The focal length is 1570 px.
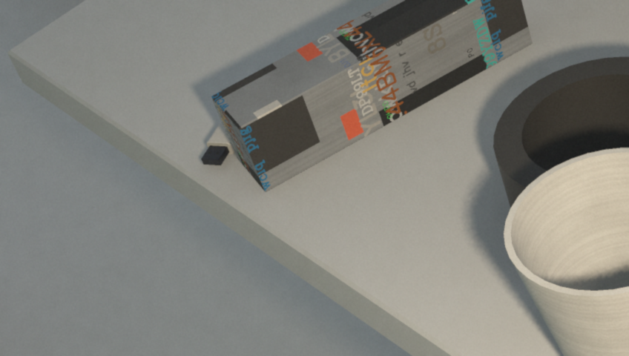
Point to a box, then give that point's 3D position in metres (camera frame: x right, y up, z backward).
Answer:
[363,79], at (0.027, 0.054, -0.859)

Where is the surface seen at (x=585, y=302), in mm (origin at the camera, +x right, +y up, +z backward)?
(108, -50, -626)

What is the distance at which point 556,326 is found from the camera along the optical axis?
0.657 m

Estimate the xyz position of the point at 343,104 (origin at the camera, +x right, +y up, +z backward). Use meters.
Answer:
(0.016, 0.040, -0.862)

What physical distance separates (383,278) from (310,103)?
117 mm

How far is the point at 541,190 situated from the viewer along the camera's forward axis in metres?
0.682

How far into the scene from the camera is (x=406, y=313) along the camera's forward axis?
76.5 centimetres

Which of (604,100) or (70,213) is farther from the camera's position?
(70,213)

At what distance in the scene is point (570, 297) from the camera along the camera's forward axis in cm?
62.7

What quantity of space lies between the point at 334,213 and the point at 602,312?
0.779 feet

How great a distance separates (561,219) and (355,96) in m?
0.201

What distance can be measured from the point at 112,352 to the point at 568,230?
1.215 metres

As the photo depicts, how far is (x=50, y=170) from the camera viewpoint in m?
2.166

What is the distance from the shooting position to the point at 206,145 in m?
0.918

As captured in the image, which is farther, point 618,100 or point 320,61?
point 320,61

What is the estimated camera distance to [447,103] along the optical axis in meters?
0.881

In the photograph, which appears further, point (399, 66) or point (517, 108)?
point (399, 66)

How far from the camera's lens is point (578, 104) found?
79.2 cm
